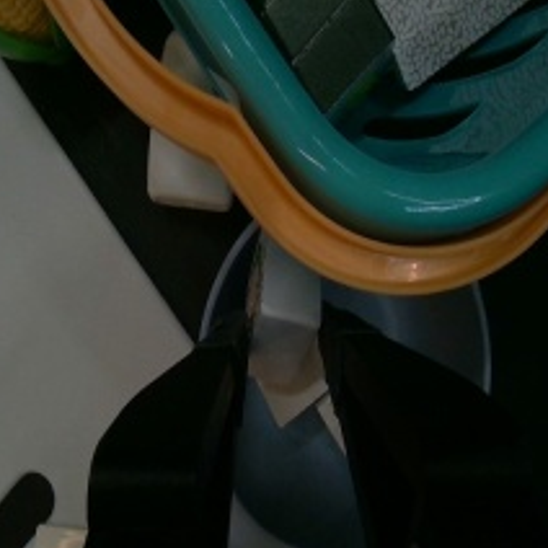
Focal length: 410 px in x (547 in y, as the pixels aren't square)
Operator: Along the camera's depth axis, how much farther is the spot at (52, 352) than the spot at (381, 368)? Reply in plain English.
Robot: Roughly 0.098 metres.
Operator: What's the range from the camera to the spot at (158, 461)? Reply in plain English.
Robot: 0.072 metres or so.
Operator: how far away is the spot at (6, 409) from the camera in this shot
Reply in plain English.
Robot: Roughly 0.195 metres.
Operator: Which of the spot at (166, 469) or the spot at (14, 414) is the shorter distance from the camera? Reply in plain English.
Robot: The spot at (166, 469), by the look of it.
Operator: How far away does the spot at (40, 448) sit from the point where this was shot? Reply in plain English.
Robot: It's about 0.196 metres away.
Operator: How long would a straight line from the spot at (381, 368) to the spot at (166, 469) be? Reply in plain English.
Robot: They're about 0.052 metres apart.
